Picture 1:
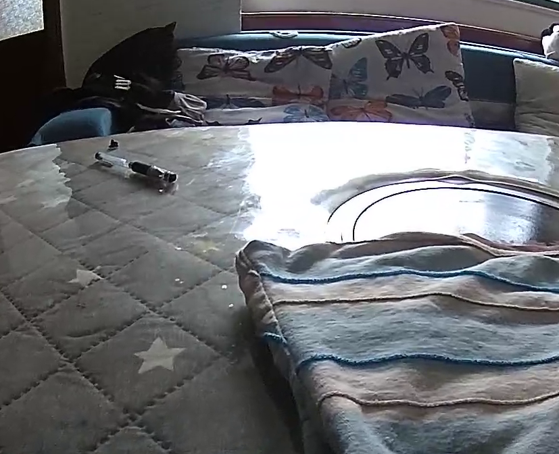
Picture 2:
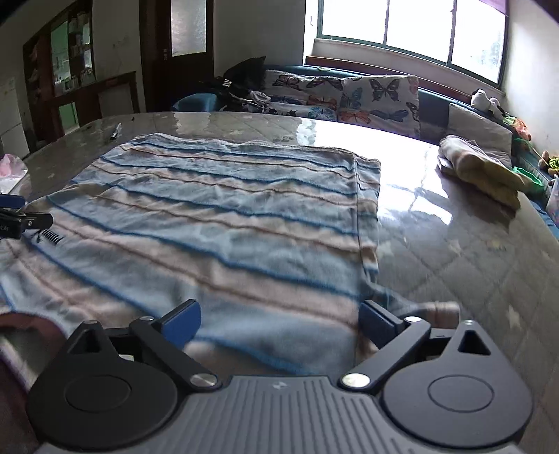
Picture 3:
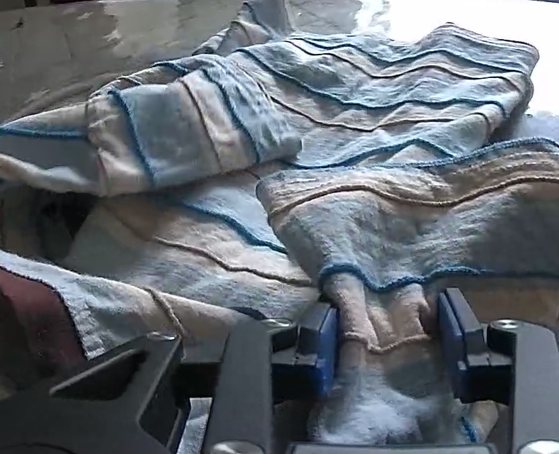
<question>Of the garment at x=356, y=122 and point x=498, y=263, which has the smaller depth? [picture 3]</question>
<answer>Point x=498, y=263</answer>
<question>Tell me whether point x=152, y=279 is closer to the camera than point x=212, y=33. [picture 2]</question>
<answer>Yep</answer>
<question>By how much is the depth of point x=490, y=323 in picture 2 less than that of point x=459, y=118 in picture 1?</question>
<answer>180.6 centimeters</answer>
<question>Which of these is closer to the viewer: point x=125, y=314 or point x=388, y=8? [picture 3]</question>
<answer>Point x=125, y=314</answer>
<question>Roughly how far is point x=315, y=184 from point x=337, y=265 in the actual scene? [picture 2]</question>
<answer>12.4 centimeters</answer>
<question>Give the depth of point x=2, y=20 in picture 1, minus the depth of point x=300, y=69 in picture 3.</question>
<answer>193.1 centimeters</answer>
